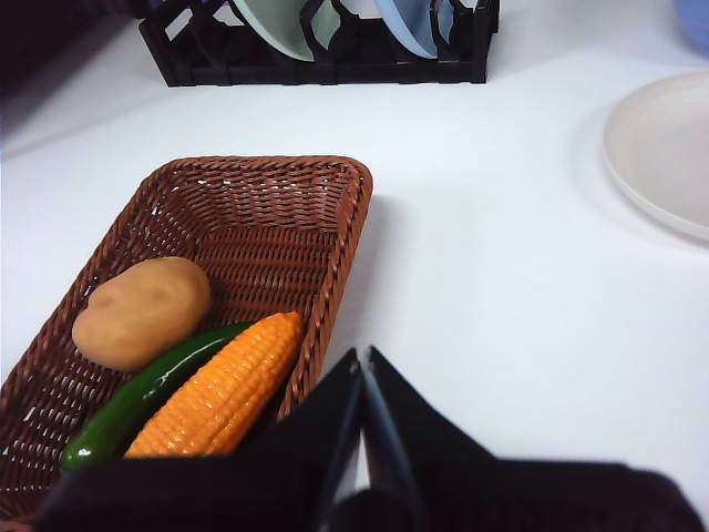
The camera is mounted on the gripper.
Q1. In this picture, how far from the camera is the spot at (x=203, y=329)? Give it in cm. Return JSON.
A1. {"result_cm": 37}

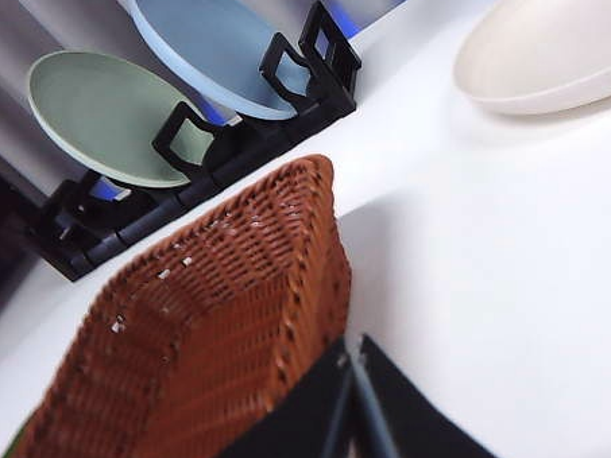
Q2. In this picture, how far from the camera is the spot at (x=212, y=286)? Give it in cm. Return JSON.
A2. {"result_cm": 43}

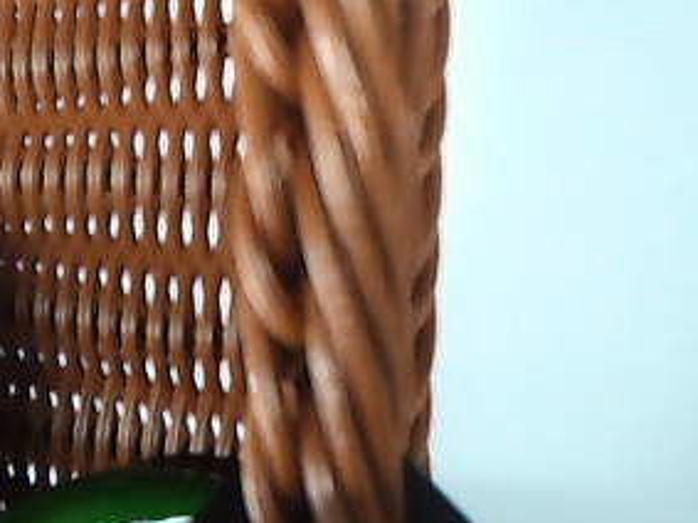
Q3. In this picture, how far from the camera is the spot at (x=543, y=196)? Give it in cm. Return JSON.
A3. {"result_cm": 34}

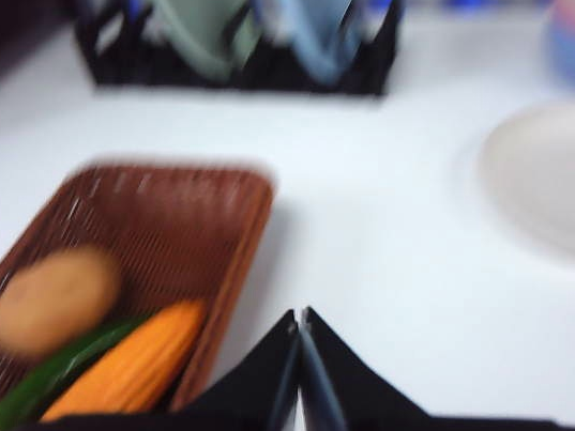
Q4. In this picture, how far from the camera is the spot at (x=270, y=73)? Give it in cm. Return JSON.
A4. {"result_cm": 63}

